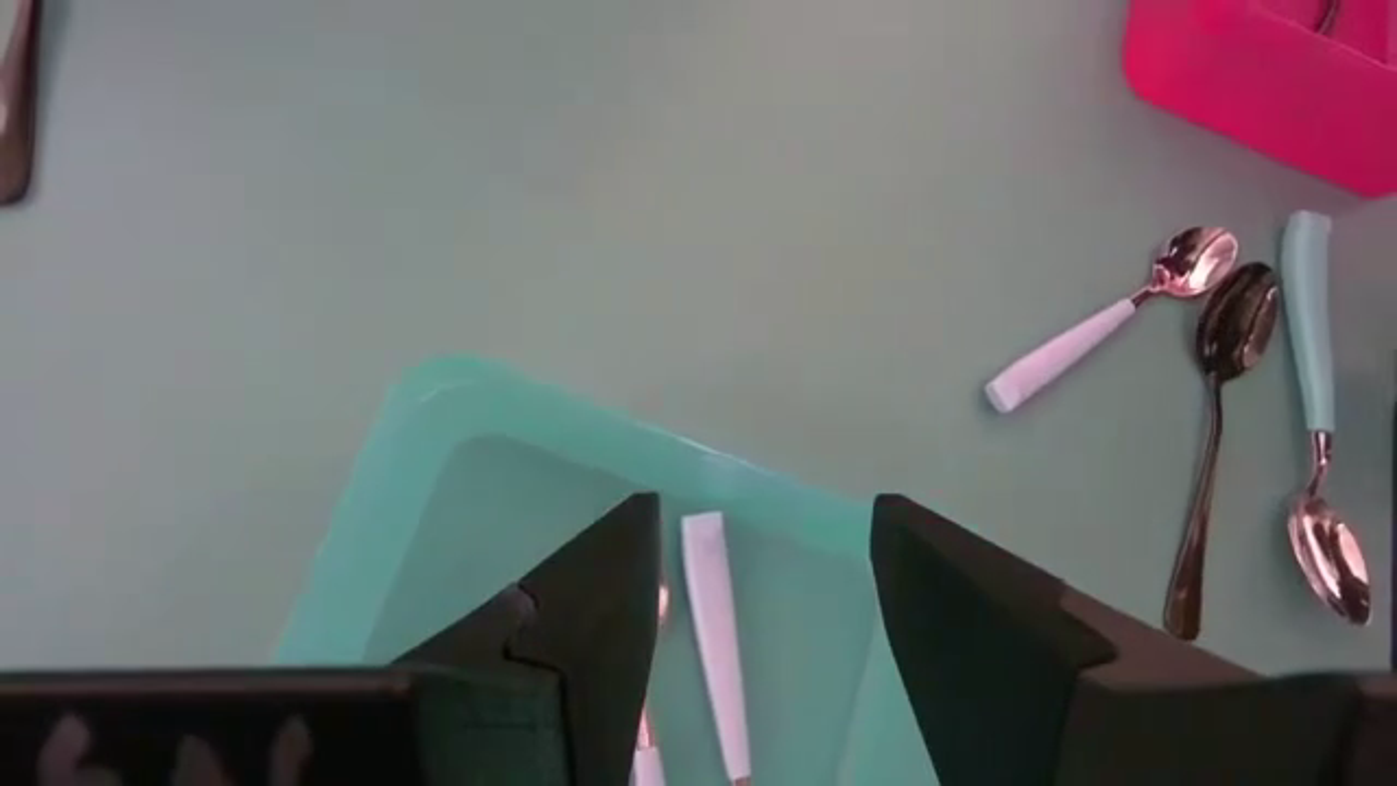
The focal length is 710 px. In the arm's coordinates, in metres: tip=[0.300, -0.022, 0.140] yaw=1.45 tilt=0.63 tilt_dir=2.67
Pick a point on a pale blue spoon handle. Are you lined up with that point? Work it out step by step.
Pale blue spoon handle: at (1306, 228)
Spot straight below the gripper: (634, 550)
Error right in the picture ≈ 0.324 m
Error up in the picture ≈ 0.152 m
Picture right, in the arm's axes = (cos(yaw), sin(yaw)) = (cos(1.45), sin(1.45)) = (0.121, 0.993)
Picture up, in the arm's axes = (-sin(yaw), cos(yaw)) = (-0.993, 0.121)
Move = error right × picture right + error up × picture up = 0.324 × (0.121, 0.993) + 0.152 × (-0.993, 0.121) = (-0.112, 0.340) m
New position = tip + move = (0.300, -0.022) + (-0.112, 0.340) = (0.188, 0.318) m
Length of the move = √((-0.112)² + 0.340²) = 0.358 m
Lined up (within 0.02 m)? 0.358 ≥ 0.02, so no
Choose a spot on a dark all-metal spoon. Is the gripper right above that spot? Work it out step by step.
Dark all-metal spoon: at (1230, 341)
Spot straight below the gripper: (634, 550)
Error right in the picture ≈ 0.268 m
Error up in the picture ≈ 0.092 m
Picture right, in the arm's axes = (cos(yaw), sin(yaw)) = (cos(1.45), sin(1.45)) = (0.121, 0.993)
Picture up, in the arm's axes = (-sin(yaw), cos(yaw)) = (-0.993, 0.121)
Move = error right × picture right + error up × picture up = 0.268 × (0.121, 0.993) + 0.092 × (-0.993, 0.121) = (-0.059, 0.277) m
New position = tip + move = (0.300, -0.022) + (-0.059, 0.277) = (0.241, 0.255) m
Length of the move = √((-0.059)² + 0.277²) = 0.283 m
Lined up (within 0.02 m)? 0.283 ≥ 0.02, so no
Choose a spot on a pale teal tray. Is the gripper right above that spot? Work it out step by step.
Pale teal tray: at (496, 461)
Spot straight below the gripper: (634, 550)
Error right in the picture ≈ -0.048 m
Error up in the picture ≈ 0.029 m
Picture right, in the arm's axes = (cos(yaw), sin(yaw)) = (cos(1.45), sin(1.45)) = (0.121, 0.993)
Picture up, in the arm's axes = (-sin(yaw), cos(yaw)) = (-0.993, 0.121)
Move = error right × picture right + error up × picture up = -0.048 × (0.121, 0.993) + 0.029 × (-0.993, 0.121) = (-0.035, -0.044) m
New position = tip + move = (0.300, -0.022) + (-0.035, -0.044) = (0.265, -0.066) m
Length of the move = √((-0.035)² + (-0.044)²) = 0.056 m
Lined up (within 0.02 m)? 0.056 ≥ 0.02, so no
